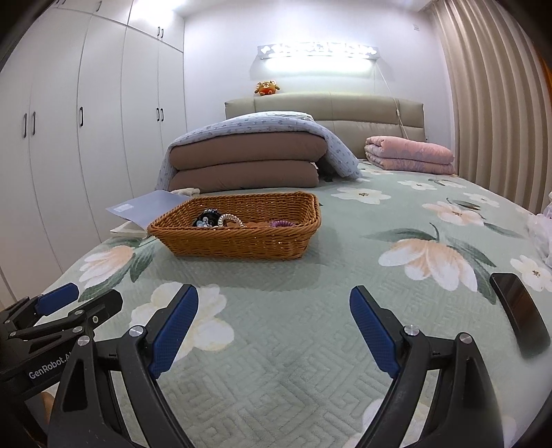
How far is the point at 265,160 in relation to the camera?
77.3cm

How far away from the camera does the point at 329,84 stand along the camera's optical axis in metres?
1.610

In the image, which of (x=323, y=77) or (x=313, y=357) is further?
(x=323, y=77)

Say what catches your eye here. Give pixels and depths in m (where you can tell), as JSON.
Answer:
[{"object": "brown wicker basket", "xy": [241, 241], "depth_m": 0.300}, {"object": "purple coil band", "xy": [283, 224]}, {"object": "pearly bracelet", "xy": [230, 217]}, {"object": "black phone", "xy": [519, 314]}]

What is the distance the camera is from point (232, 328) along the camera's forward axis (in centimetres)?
20.4

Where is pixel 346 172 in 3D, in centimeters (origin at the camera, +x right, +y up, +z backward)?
(28.8, 23.2, -80.3)

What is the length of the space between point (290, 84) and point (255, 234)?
6.457 ft

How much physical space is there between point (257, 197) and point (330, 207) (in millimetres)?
199

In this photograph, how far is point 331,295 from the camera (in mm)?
238

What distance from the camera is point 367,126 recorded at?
1.559m

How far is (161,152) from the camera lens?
5.135 ft

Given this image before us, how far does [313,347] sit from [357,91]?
7.036ft

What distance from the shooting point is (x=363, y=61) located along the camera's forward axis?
1446 millimetres

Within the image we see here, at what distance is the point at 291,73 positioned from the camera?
1618 mm

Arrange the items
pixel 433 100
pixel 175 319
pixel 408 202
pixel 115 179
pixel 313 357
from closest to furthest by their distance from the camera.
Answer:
pixel 175 319 < pixel 313 357 < pixel 408 202 < pixel 115 179 < pixel 433 100

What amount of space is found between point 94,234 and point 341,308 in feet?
4.437

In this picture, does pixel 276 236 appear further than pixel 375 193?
No

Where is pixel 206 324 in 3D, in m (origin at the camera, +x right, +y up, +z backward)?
(-0.075, -0.105, -0.208)
